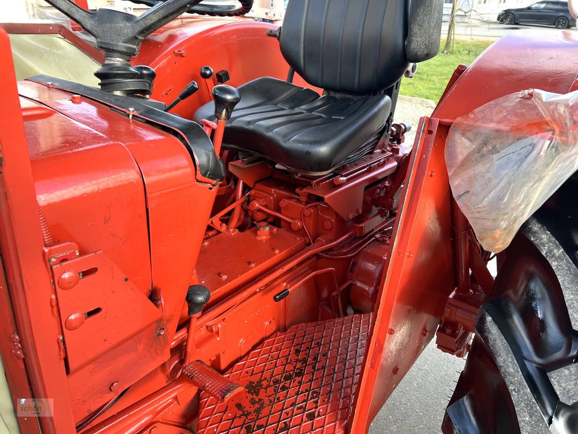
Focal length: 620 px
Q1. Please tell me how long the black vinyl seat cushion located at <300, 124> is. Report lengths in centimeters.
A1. ~47.9 cm

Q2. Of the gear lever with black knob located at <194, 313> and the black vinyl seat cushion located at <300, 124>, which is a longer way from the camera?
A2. the black vinyl seat cushion

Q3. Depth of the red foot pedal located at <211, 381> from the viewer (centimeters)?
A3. ~115.8 cm

